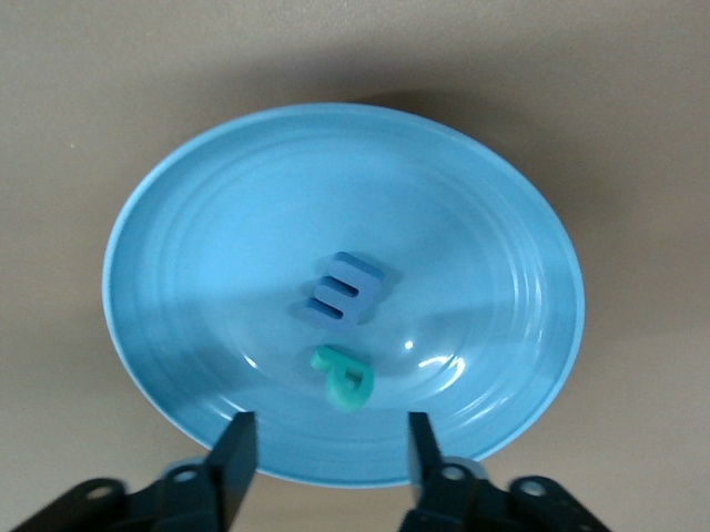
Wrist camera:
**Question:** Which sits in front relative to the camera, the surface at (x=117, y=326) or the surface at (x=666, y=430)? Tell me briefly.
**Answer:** Closer: the surface at (x=117, y=326)

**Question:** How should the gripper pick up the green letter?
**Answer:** Close the fingers gently on its opposite sides and lift it straight up without pushing against the dish.

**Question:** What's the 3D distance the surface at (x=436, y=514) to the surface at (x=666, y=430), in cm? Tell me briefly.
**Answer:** Close to 21.8 cm.

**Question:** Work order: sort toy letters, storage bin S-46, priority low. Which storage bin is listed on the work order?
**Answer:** Bin S-46

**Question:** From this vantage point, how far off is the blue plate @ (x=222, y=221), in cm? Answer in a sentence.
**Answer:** I'd say 17.5 cm.

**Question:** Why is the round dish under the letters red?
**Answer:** The dish isn't red; it's blue.

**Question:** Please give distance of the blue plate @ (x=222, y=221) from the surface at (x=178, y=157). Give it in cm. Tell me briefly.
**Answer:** Close to 3.6 cm.

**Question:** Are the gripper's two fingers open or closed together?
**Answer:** They are open, with a gap between them.

